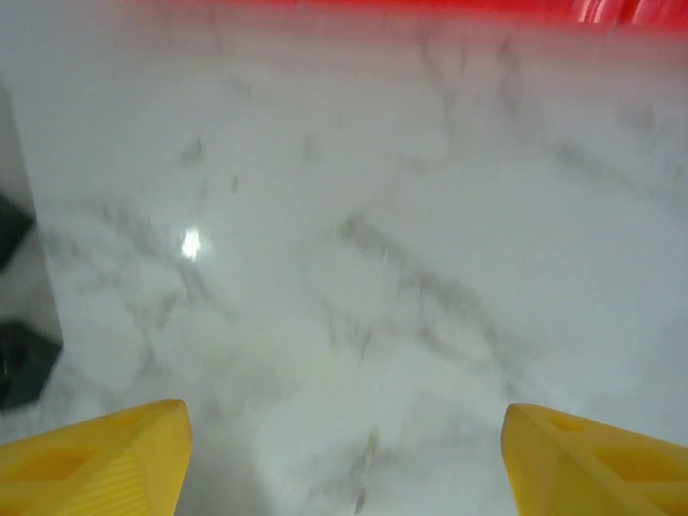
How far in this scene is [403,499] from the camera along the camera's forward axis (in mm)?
174

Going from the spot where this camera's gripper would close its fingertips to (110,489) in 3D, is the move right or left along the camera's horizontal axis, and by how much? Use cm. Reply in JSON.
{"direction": "left", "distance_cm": 3.7}

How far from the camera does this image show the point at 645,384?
166 mm

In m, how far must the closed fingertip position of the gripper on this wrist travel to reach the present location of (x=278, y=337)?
0.098

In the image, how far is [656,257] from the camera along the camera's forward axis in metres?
0.170

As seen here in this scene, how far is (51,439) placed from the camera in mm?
72

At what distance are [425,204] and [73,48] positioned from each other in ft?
0.640

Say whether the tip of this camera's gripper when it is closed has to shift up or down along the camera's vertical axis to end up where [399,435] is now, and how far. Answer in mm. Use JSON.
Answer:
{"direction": "down", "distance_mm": 37}

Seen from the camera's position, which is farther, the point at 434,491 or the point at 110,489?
the point at 434,491

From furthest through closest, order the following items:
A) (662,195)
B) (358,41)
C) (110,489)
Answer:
(358,41)
(662,195)
(110,489)

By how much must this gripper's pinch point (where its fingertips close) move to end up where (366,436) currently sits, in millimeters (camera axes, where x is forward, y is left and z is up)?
(85, -9, -38)

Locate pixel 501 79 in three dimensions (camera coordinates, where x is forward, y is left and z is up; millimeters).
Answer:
(184, -69, 80)

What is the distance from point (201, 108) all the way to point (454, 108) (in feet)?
0.387

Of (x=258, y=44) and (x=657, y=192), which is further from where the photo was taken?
(x=258, y=44)

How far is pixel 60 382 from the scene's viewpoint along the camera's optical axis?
19.8cm

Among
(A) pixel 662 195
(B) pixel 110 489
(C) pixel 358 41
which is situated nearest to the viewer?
(B) pixel 110 489

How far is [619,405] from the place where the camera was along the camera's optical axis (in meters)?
0.166

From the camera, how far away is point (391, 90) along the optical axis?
0.190m

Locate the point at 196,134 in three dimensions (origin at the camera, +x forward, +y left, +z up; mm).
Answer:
(201, 70, 60)

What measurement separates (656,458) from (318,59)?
19.0 cm

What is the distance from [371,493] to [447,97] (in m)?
0.174

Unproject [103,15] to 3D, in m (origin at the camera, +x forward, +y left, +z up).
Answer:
(0.213, 0.122, 0.125)

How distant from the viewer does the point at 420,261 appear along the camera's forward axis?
18.2cm

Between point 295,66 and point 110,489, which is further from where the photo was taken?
point 295,66

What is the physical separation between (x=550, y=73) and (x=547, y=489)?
17.1 cm

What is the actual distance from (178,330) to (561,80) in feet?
0.664

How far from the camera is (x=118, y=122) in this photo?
20.7cm
